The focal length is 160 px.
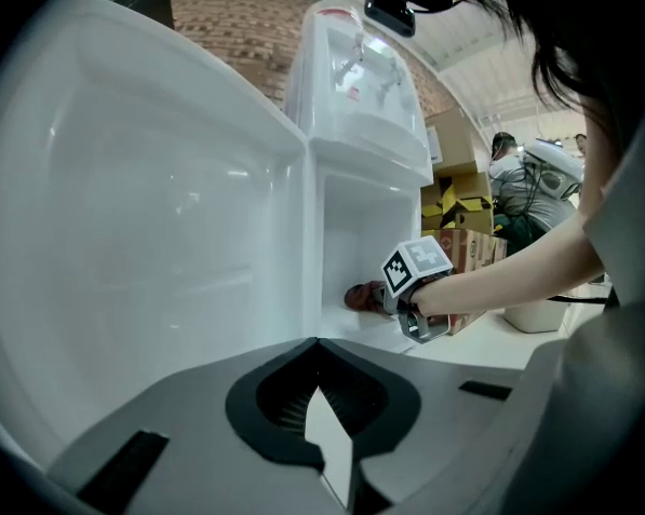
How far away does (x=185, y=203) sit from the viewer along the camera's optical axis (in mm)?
102

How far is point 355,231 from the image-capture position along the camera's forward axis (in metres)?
0.480

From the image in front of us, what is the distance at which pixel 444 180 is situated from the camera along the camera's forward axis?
534 mm

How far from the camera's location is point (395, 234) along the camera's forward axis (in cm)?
38.7

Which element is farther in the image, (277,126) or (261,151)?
(261,151)

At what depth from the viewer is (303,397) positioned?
8.1 centimetres

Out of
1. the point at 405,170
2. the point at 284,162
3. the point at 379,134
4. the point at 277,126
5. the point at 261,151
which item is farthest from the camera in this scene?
the point at 405,170

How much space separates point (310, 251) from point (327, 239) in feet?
0.775

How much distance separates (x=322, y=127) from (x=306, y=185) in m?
0.091

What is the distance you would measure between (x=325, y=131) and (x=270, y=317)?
0.859ft

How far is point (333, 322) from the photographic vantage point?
359 mm

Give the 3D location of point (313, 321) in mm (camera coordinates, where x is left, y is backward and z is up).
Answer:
(12, -229, -93)

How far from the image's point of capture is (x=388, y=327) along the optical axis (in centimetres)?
34.5

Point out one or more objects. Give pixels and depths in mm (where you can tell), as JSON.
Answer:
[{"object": "cloth", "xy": [360, 297], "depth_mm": 406}, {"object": "door", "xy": [136, 221]}]

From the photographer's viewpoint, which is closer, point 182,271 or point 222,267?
point 182,271

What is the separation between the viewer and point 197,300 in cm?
11.5

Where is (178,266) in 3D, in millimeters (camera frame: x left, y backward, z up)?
(111, -101, -7)

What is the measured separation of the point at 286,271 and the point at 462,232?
0.465m
